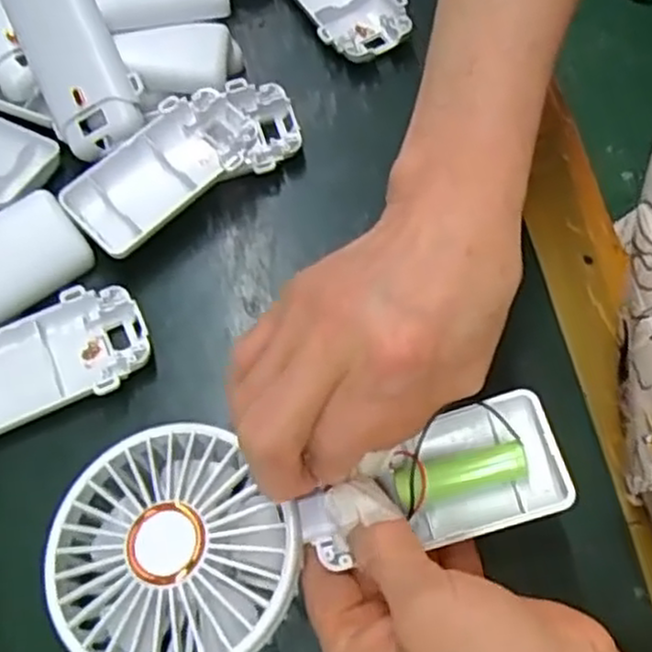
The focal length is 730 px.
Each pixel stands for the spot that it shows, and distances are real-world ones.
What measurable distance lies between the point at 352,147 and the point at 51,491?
8.84 inches

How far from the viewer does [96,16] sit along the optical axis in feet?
1.17

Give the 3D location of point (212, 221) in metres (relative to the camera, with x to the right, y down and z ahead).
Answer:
(-0.056, -0.052, 0.358)

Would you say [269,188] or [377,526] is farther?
[269,188]

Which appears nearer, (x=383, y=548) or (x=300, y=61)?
(x=383, y=548)

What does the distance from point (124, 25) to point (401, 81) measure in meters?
0.15

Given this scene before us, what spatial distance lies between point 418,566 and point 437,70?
17.9 centimetres

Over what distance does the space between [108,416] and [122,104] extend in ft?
0.49

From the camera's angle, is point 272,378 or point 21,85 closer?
point 272,378

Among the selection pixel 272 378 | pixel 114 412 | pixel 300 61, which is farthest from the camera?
pixel 300 61

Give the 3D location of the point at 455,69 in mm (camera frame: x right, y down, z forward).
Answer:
(48, -96, 268)

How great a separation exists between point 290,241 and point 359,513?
0.15 meters

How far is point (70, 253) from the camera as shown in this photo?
1.112 feet

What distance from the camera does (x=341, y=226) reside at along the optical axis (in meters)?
0.37

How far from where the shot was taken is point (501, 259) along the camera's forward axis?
241 millimetres

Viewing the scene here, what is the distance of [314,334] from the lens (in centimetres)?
22.5

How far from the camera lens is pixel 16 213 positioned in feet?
1.12

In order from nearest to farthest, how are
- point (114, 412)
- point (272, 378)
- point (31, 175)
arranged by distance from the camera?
point (272, 378), point (114, 412), point (31, 175)

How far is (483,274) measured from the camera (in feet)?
0.78

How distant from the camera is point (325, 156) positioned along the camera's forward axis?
38.5 centimetres

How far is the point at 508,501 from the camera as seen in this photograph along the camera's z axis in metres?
0.27

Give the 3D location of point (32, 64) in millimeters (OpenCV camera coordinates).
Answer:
(-146, -130, 360)

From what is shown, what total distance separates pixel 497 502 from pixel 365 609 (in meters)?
0.06
